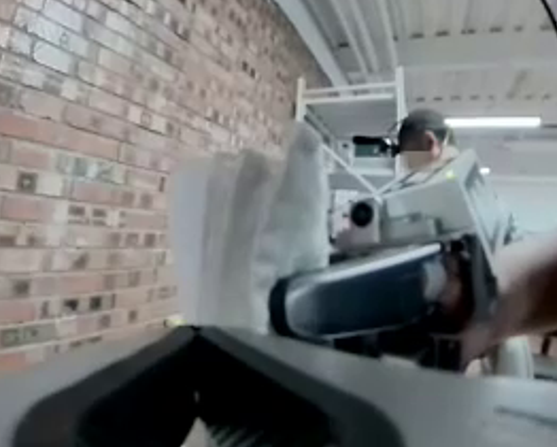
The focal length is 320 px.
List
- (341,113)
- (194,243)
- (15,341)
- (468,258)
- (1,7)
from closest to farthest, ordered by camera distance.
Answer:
(194,243) < (468,258) < (1,7) < (15,341) < (341,113)

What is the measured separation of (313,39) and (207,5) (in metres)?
1.46

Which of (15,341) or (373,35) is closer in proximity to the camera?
(15,341)

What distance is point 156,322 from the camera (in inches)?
39.85

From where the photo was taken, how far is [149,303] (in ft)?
3.19

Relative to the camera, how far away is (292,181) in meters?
0.14

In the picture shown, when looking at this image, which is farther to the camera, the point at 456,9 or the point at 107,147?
the point at 456,9

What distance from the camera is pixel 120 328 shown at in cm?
86.2

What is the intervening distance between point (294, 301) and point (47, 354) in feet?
2.63

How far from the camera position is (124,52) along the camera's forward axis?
2.406 ft

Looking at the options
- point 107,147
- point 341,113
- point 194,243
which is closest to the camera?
point 194,243

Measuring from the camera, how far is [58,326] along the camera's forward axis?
660 millimetres

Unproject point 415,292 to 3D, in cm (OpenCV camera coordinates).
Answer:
(6.8, 3.4, 16.3)

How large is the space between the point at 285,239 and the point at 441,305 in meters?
0.12

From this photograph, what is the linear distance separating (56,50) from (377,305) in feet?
2.61

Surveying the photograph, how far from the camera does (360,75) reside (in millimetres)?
3343

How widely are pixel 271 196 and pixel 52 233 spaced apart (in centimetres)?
70.2

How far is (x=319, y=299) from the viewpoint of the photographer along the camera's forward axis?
0.470ft

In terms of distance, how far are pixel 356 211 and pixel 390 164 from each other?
1553mm

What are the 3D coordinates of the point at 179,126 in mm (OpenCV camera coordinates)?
(-320, -323, 998)

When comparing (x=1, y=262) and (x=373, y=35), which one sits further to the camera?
(x=373, y=35)

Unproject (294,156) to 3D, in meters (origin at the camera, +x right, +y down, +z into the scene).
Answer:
(0.007, -0.028, 0.138)

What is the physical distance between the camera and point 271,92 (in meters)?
1.64
